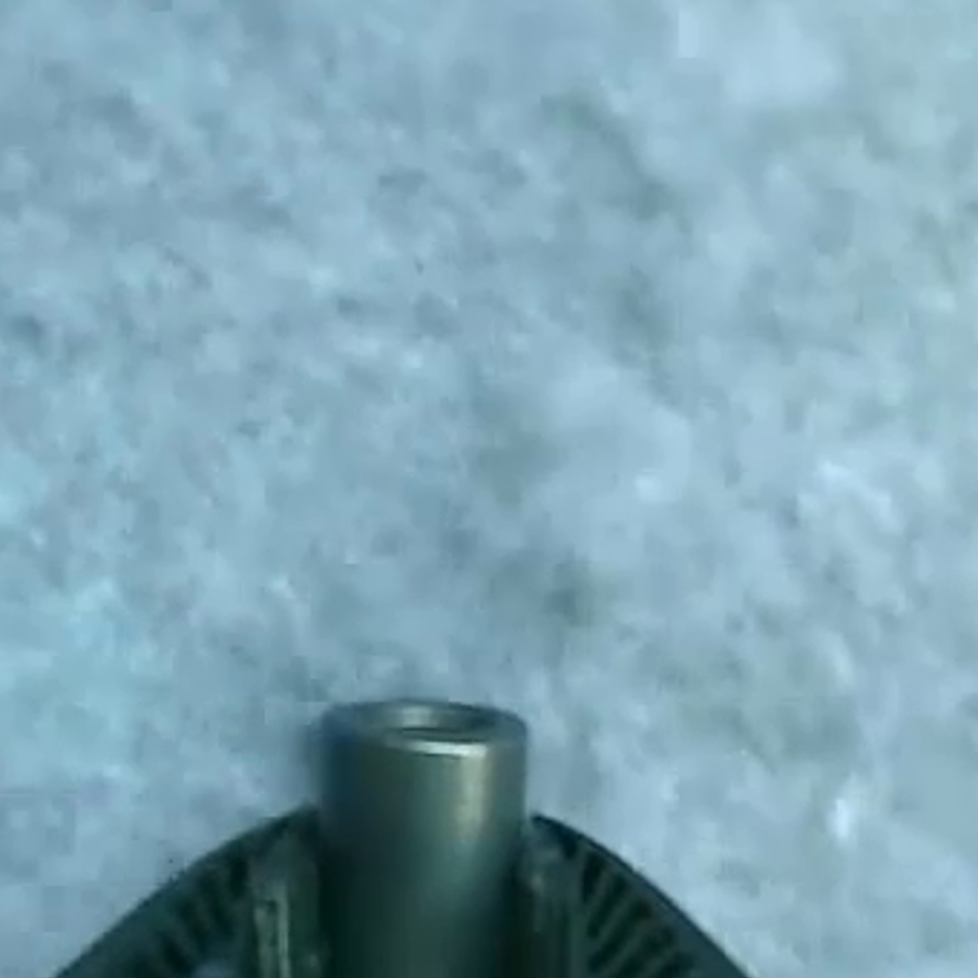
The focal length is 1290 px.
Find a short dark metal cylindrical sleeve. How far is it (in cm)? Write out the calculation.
Location: (421, 775)
Edge pixels: (319, 915), (506, 922)
Size in pixels = √((506 − 319)² + (922 − 915)²) = 187 px
Actual size ≈ 1.6 cm
Distance = focal length × actual size ÷ size in pixels = 1290 × 1.6 ÷ 187 = 11.0 cm
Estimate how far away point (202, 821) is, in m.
0.125
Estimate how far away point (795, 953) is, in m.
0.126
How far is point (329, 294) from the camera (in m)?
0.119
